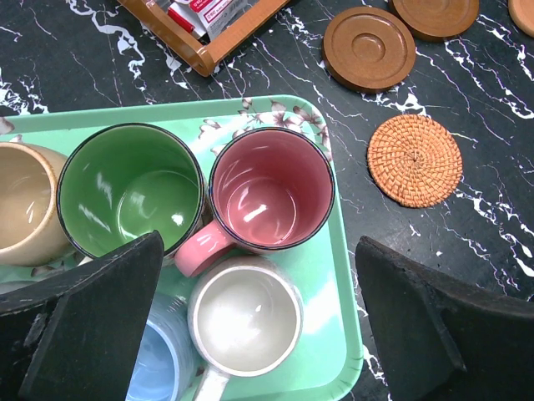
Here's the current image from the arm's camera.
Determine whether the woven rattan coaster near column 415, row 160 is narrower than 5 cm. nope
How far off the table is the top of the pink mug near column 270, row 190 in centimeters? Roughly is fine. It reaches 12 cm.
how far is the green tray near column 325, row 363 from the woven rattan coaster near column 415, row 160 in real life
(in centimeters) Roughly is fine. That's roughly 23 cm.
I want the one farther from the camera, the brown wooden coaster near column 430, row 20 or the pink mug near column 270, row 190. The brown wooden coaster is deeper.
